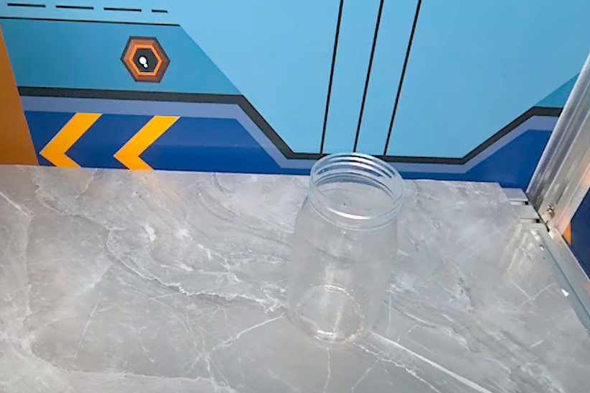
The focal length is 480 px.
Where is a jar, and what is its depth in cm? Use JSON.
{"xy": [345, 224], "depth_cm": 30.7}
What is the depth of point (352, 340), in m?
0.386
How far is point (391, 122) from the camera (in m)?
0.526
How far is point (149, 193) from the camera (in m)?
0.507
